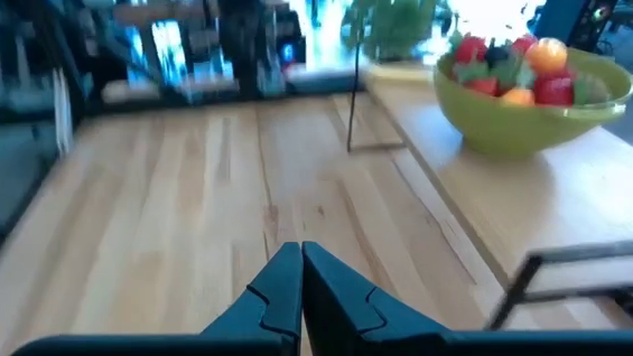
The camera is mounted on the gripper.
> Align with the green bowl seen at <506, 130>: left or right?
Pretty sure it's right.
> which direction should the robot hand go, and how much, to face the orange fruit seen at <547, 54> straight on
21.1 centimetres to the right and 6.4 centimetres up, then it's aligned.
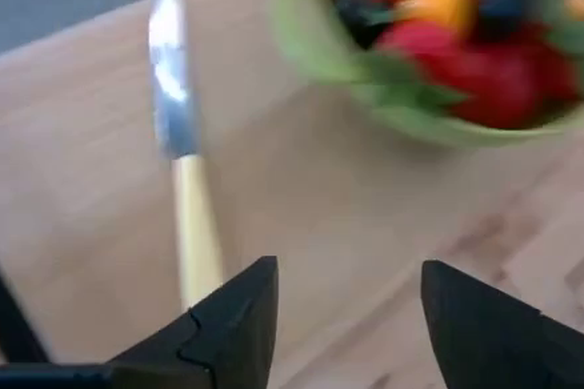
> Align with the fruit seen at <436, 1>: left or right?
Pretty sure it's right.
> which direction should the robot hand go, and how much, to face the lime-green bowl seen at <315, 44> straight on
0.9 centimetres to the left and 5.5 centimetres up, then it's aligned.
